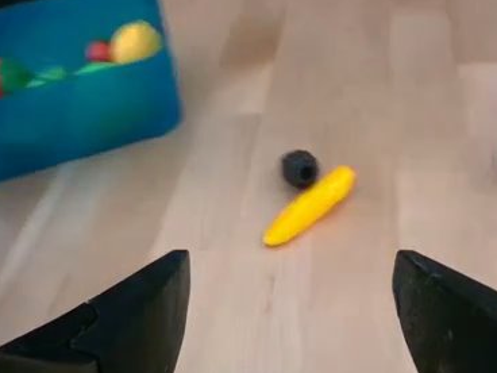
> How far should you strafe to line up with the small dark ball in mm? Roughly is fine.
16 mm to the right
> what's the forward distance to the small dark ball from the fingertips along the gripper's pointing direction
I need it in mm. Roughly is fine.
149 mm
